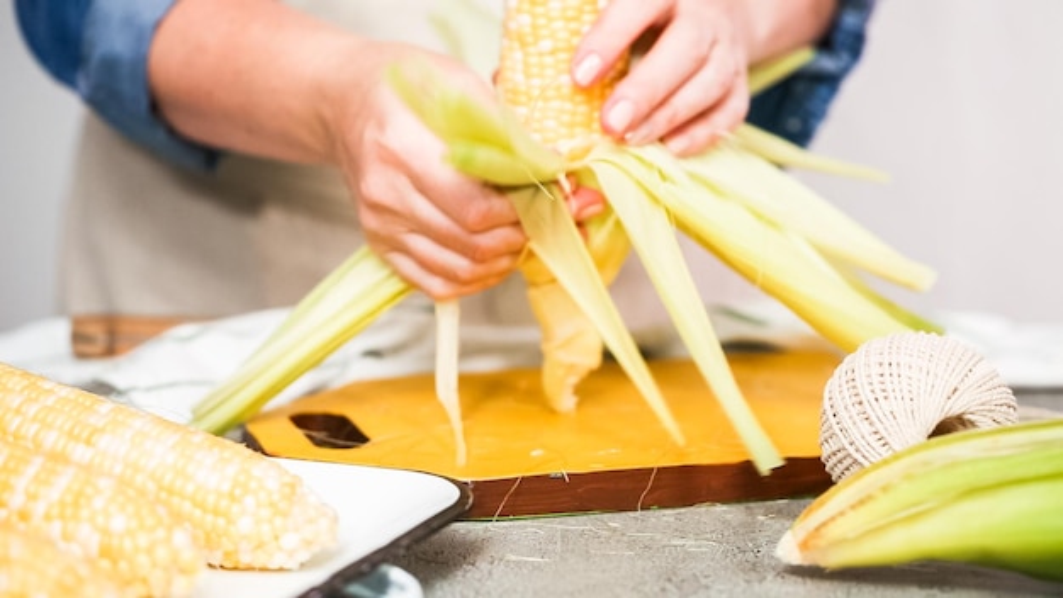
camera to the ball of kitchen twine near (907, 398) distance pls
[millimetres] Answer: 828 millimetres
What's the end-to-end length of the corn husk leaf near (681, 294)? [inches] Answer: 7.1 inches
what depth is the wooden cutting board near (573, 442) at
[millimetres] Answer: 974 millimetres
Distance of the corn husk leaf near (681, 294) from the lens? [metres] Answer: 0.951 metres
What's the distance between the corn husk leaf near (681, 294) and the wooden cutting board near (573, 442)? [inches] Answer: 3.7 inches
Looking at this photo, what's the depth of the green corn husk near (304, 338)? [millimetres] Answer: 1029 millimetres
